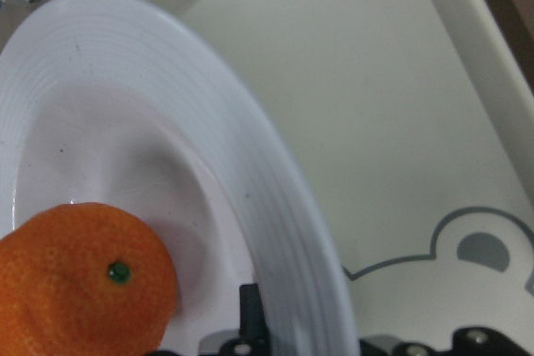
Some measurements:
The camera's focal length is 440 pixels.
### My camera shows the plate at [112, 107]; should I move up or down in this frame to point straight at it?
up

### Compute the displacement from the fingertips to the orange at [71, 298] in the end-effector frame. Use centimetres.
left by 6.8 cm; up by 1.0 cm; back by 1.0 cm

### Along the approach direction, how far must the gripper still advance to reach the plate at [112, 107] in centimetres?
1.4 cm

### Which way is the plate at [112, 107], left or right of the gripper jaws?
left

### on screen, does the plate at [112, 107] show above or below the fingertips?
above

